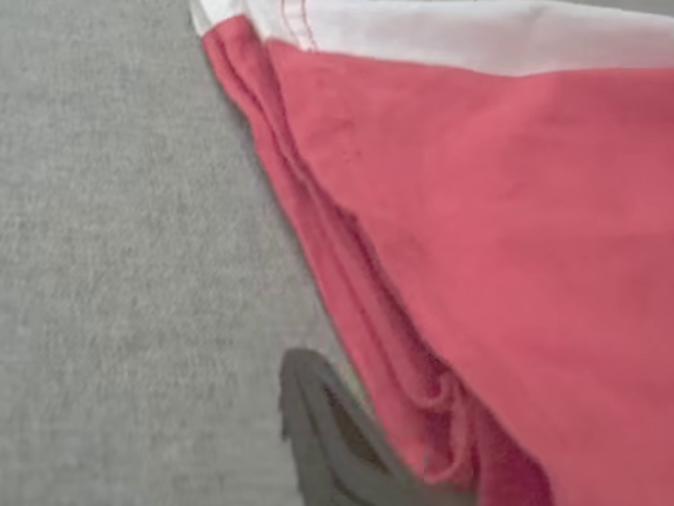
Which object, the spot at (566,102) or the spot at (70,343), has more distance to the camera?
the spot at (566,102)

Which is further off, the spot at (144,454) or the spot at (241,201)?
the spot at (241,201)

For this image, is the spot at (178,250) less than 100 mm away from the camera? Reply YES or NO.
NO

Camera distance of the spot at (346,441), in millimeters? A rough figure will do.
89 mm

Tell me how far into the scene the spot at (636,238) sits, measured from the camera. Report lengths in millimeters. A rough figure will do.
195 mm

